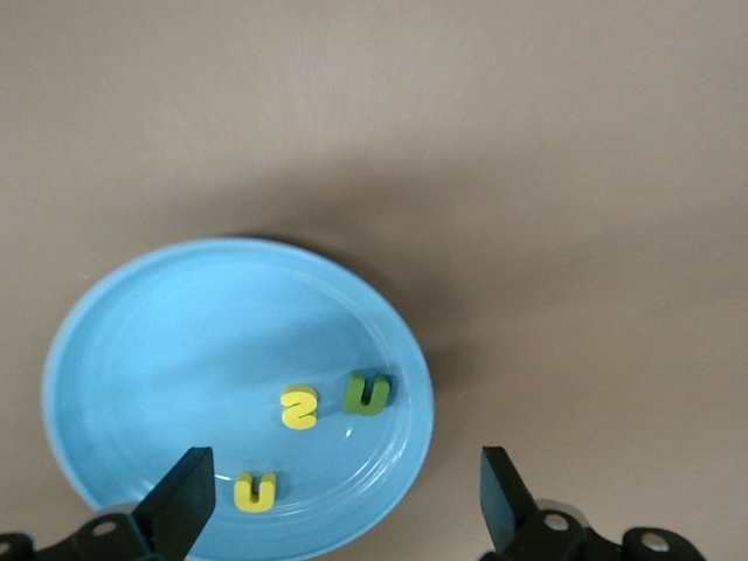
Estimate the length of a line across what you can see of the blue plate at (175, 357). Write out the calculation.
Actual size ≈ 19.6 cm
Edge pixels: (43, 399), (433, 399)
Apparent size = 433 − 43 = 390 px
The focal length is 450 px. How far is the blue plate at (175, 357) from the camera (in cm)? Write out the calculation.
Depth = focal length × actual size ÷ apparent size = 450 × 19.6 ÷ 390 = 22.6 cm
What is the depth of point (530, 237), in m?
0.25
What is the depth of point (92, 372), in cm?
23.3
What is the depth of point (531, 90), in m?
0.22
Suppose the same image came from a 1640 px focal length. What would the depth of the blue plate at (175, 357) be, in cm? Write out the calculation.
Depth = focal length × actual size ÷ apparent size = 1640 × 19.6 ÷ 390 = 82.4 cm
